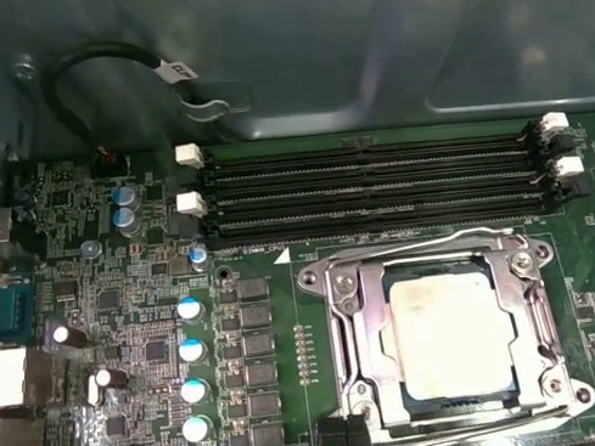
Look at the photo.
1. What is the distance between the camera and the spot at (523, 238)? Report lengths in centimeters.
I'd estimate 18.7 cm.
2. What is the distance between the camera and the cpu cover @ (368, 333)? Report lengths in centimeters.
I'd estimate 17.1 cm.
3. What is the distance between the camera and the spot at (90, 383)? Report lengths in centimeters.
I'd estimate 16.5 cm.
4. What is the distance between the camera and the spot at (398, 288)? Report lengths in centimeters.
I'd estimate 17.5 cm.
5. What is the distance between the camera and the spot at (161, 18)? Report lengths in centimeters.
I'd estimate 14.8 cm.
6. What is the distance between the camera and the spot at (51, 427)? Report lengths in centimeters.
I'd estimate 16.3 cm.
